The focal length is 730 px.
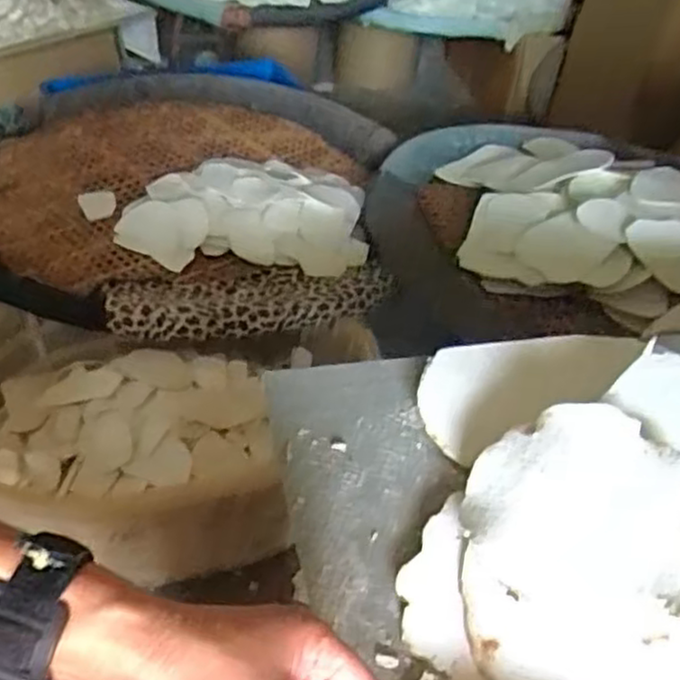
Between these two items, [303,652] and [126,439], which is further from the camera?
[126,439]

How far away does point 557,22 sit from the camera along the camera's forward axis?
213.6 centimetres

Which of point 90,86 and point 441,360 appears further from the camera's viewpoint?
point 90,86

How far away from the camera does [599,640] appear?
0.375 m

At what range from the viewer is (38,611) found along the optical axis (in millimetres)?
267

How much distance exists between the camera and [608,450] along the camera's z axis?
0.446 metres

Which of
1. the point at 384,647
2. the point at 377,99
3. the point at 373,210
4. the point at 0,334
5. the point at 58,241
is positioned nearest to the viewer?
the point at 384,647

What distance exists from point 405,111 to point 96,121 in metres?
1.332

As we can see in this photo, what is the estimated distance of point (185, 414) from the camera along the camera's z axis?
903 millimetres

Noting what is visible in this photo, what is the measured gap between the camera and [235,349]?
3.281 ft

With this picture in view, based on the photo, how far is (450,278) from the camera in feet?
3.737

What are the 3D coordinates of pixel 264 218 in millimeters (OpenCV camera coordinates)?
(-127, -202, 1217)

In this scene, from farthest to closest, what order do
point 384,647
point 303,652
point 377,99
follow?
point 377,99
point 384,647
point 303,652

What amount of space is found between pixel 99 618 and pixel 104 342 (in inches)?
35.81

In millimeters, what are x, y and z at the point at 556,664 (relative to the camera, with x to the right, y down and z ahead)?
(112, 168, 375)

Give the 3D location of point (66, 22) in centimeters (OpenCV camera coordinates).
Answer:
(-81.8, -94.7, 217.4)

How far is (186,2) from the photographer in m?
2.343

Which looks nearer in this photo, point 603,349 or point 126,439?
point 603,349

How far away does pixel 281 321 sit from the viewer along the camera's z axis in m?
0.998

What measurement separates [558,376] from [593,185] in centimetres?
69.4

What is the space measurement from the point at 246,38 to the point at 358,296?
5.932ft

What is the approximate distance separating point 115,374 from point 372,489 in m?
0.573

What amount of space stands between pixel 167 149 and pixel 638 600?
4.211 ft
